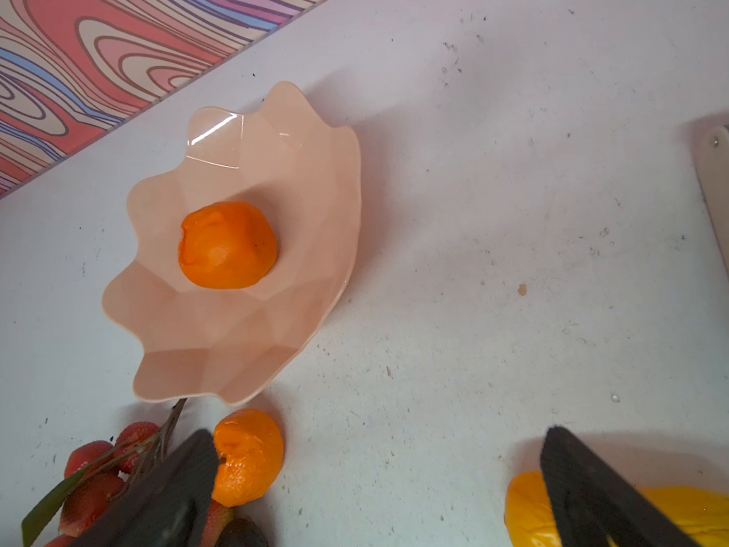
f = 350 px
The arm's lateral step to align the jaws with the long yellow fruit is 14.4 cm to the right.
The pale peach fruit bowl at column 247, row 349 lies roughly 21.3 cm from the fingertips.
Projected onto the approach axis, the distance from the fingertips to the long yellow fruit comes to 2.0 cm.
Seen from the wrist camera, the long yellow fruit sits off the gripper axis vertically, at 8.0 cm down.
